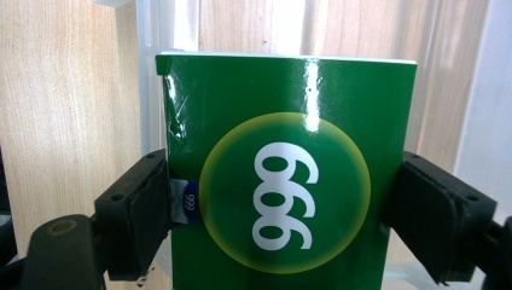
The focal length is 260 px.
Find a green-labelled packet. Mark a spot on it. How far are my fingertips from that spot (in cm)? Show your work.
Where the fingertips would meet: pixel (276, 160), depth ≈ 11.2 cm
Green-labelled packet: pixel (286, 125), depth ≈ 7.7 cm
Ahead = object depth − fingertip depth = 7.7 − 11.2 = -3.5 cm
Right of the fingertips ≈ 0.0 cm
Down from the fingertips ≈ -1.2 cm
Distance = √(ahead² + right² + down²) = √((-3.5)² + 0.0² + (-1.2)²) = 3.7 cm
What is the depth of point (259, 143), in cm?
7.8
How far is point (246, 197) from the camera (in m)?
0.082
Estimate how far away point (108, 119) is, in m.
0.193
